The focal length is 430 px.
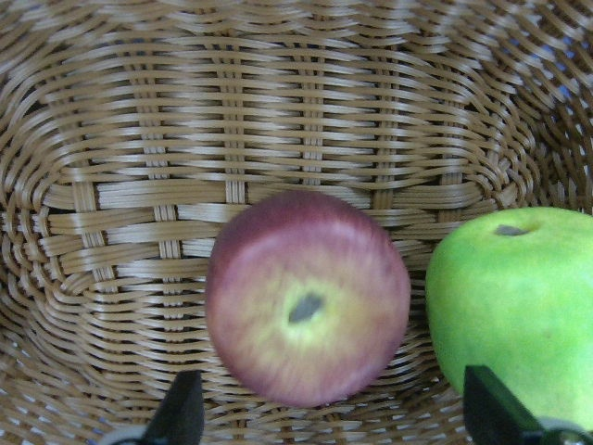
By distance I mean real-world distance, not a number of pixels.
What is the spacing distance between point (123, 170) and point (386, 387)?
0.538ft

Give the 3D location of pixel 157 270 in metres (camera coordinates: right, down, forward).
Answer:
(-0.064, 0.023, 0.190)

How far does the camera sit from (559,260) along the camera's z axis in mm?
153

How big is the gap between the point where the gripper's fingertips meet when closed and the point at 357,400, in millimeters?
66

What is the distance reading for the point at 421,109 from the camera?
0.639ft

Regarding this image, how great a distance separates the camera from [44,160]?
17.7 cm

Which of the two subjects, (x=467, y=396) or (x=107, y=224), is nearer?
(x=467, y=396)

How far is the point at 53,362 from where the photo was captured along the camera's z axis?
19.5cm

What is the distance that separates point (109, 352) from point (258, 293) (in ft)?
0.348

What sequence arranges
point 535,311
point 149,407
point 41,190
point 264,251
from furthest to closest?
1. point 149,407
2. point 41,190
3. point 535,311
4. point 264,251

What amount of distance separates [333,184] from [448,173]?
0.181ft

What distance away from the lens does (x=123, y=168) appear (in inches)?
7.12

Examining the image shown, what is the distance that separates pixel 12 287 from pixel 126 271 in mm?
48

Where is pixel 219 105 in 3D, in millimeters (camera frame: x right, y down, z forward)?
(-35, -49, 182)

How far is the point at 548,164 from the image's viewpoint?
8.34 inches

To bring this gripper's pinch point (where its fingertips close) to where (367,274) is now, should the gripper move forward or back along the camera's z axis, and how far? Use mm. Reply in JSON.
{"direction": "back", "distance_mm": 28}

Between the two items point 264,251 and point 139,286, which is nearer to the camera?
point 264,251

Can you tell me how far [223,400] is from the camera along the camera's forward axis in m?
0.207

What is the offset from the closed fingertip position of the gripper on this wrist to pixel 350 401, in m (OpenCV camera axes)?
(0.014, 0.032, 0.056)

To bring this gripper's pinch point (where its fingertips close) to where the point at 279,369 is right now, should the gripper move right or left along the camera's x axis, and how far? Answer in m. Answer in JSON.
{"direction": "left", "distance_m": 0.018}

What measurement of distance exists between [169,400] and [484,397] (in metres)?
0.093

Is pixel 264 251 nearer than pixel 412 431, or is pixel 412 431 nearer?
pixel 264 251

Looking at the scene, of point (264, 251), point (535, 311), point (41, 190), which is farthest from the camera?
point (41, 190)

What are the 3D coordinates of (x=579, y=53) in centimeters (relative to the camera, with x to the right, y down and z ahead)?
(11.2, -6.7, 17.2)

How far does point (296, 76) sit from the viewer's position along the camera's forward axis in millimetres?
183

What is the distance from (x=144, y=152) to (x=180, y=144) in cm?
1.6

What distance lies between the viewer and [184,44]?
17.6cm
